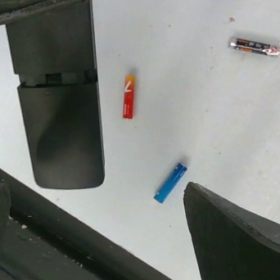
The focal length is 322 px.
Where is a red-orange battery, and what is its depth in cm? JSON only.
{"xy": [128, 97], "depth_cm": 31.9}
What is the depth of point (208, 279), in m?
0.12
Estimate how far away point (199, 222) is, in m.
0.13
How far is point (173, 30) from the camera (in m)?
0.31
